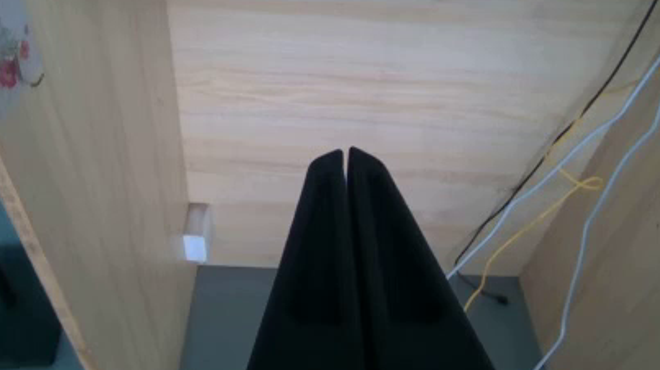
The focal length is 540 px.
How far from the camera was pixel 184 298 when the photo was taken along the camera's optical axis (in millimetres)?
1018

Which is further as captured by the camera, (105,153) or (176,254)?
(176,254)

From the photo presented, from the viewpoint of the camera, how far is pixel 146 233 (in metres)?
0.694

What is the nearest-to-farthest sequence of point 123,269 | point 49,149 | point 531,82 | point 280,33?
point 49,149
point 123,269
point 280,33
point 531,82

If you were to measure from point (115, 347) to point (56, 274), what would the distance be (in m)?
0.200

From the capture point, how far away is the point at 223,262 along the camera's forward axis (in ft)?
3.759

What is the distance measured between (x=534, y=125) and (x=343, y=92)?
0.328 metres

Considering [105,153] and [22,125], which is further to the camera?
[105,153]

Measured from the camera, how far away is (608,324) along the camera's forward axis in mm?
907

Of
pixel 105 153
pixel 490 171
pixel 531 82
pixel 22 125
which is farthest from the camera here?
pixel 490 171

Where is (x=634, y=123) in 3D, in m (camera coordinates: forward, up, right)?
(0.871, 0.094, 0.467)

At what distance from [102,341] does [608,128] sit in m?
0.825

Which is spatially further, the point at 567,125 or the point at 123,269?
the point at 567,125

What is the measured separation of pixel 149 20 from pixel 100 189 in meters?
0.251

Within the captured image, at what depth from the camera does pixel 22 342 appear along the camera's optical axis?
94.7 centimetres

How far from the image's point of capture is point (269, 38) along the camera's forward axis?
78.5 centimetres

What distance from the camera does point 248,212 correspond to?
1.040 m

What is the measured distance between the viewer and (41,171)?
1.247 feet

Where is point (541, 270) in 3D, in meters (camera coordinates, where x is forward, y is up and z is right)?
(1.113, -0.173, 0.418)

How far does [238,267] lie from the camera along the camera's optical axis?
1153 millimetres

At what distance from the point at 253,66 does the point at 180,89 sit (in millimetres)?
119

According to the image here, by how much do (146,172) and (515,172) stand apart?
25.46 inches

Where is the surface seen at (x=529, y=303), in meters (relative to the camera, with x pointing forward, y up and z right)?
(1.148, -0.246, 0.408)
